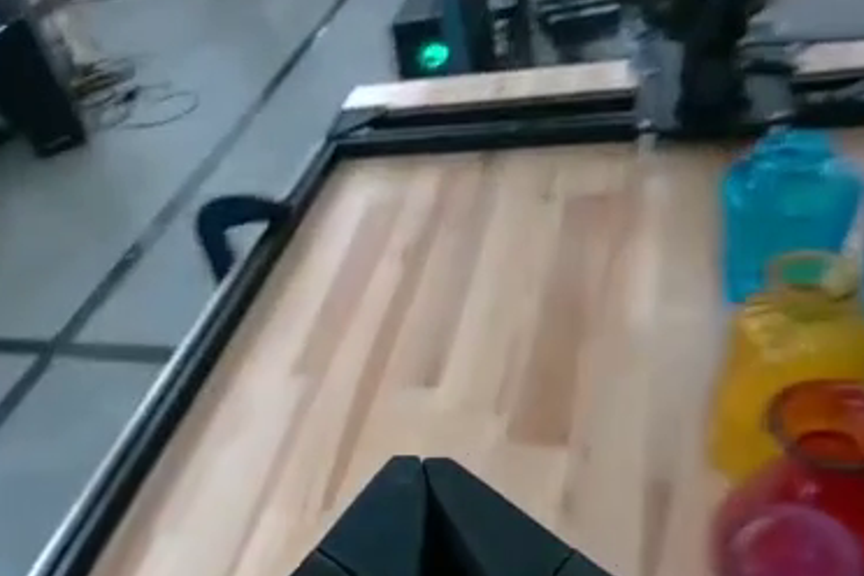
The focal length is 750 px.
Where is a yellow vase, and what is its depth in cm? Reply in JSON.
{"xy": [802, 340], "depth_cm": 30.1}
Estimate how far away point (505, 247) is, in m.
0.630
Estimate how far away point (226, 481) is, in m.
0.502
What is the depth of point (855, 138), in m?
0.628
